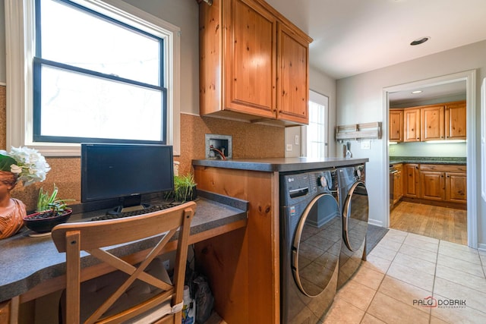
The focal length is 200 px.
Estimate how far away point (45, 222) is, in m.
0.842
